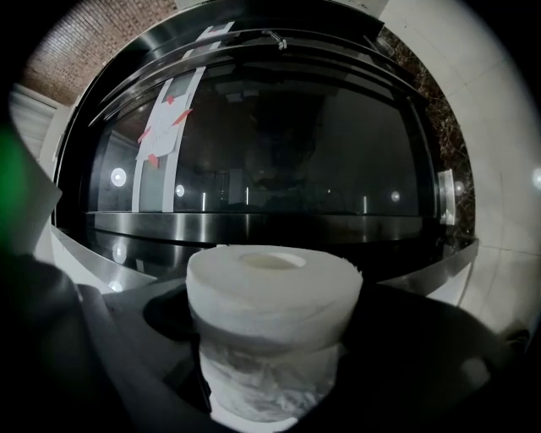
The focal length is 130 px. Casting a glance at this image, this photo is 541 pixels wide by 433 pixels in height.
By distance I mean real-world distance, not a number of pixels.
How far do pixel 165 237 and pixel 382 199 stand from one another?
736mm

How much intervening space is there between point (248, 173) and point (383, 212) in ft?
1.48

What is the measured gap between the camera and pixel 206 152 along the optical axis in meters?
0.36

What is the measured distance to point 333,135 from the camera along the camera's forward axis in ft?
1.15

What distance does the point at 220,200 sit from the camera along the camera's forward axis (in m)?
0.36

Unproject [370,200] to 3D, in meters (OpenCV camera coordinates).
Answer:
(0.317, -0.048, 0.347)

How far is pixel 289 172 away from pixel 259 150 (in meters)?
0.12

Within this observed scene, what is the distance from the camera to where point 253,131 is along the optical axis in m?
0.35

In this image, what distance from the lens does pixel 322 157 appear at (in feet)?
1.15

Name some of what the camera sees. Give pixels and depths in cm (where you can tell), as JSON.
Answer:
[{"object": "dark glossy door", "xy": [280, 161], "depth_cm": 35.4}, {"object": "white cylindrical toilet paper roll", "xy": [273, 292]}]

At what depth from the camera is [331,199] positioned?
35.0cm

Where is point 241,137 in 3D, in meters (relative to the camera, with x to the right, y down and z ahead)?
(-0.094, -0.245, 0.356)

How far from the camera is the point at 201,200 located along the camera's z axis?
14.19 inches

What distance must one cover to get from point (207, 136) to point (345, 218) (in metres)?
0.51

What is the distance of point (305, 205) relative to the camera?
0.35 metres
